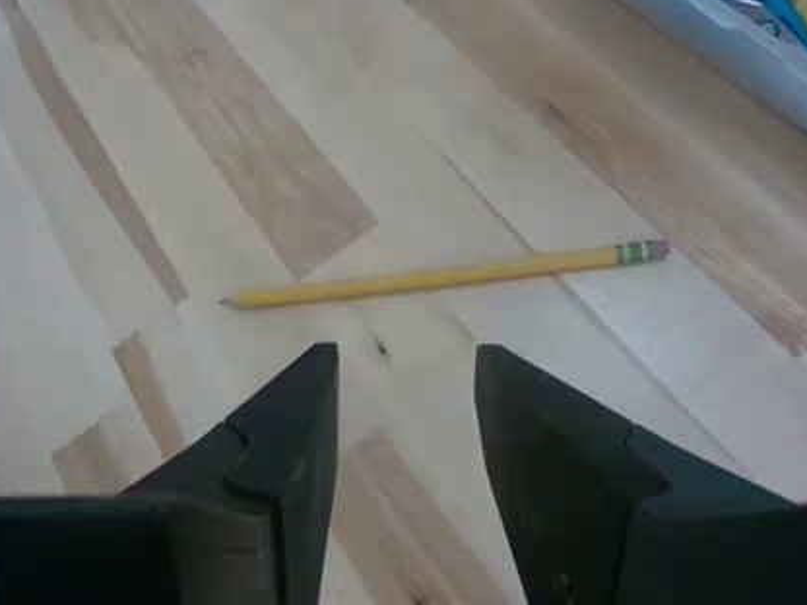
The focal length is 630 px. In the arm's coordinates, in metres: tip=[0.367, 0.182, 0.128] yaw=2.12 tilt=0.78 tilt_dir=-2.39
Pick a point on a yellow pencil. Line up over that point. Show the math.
Yellow pencil: at (639, 253)
Where the gripper would land: (449, 455)
Error right in the image ≈ 0.083 m
Error up in the image ≈ 0.078 m
Image right, in the arm's axes = (cos(yaw), sin(yaw)) = (cos(2.12), sin(2.12)) = (-0.522, 0.853)
Image up, in the arm's axes = (-sin(yaw), cos(yaw)) = (-0.853, -0.522)
Move = error right × image right + error up × image up = 0.083 × (-0.522, 0.853) + 0.078 × (-0.853, -0.522) = (-0.110, 0.030) m
New position = tip + move = (0.367, 0.182) + (-0.110, 0.030) = (0.257, 0.212) m
Distance to move = √((-0.110)² + 0.030²) = 0.114 m
Lined up before moving (within 0.02 m)? 0.114 ≥ 0.02, so no
